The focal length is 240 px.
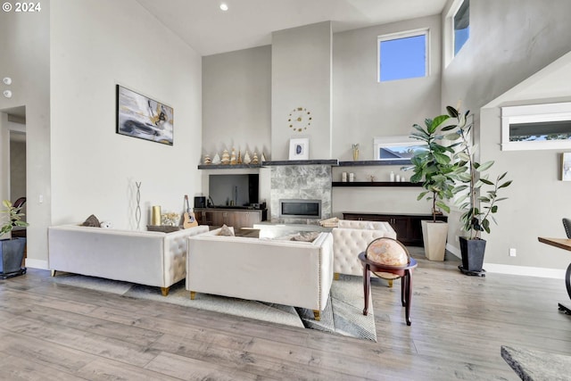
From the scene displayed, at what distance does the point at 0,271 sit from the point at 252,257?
3.94 metres

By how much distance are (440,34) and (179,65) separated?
649 cm

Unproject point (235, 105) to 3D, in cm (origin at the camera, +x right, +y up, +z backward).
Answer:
(-146, 251, -708)

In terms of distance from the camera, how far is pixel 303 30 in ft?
19.5

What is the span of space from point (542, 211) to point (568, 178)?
0.55 meters

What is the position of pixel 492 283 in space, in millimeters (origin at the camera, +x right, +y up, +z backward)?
(2872, -1290, -3332)

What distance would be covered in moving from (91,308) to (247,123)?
18.1 ft

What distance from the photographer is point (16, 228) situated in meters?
6.27

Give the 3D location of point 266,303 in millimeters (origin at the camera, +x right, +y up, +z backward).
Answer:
(-220, -1297, -2742)

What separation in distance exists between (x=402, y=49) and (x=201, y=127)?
587cm

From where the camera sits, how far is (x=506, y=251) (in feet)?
12.1

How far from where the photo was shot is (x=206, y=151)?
7.34 metres

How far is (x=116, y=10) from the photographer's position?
473cm

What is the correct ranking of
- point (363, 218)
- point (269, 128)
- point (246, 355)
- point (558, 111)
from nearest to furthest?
point (246, 355) < point (558, 111) < point (363, 218) < point (269, 128)

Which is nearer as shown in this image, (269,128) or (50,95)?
(50,95)

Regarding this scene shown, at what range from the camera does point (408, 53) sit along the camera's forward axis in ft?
19.4

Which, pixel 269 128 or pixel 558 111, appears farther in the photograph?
pixel 269 128

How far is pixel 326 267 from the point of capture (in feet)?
8.41

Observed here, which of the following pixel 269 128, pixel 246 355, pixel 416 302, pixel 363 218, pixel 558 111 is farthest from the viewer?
pixel 269 128

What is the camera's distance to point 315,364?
1.79 m

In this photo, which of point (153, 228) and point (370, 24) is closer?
point (153, 228)

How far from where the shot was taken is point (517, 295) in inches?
116

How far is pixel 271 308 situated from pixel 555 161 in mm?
4495
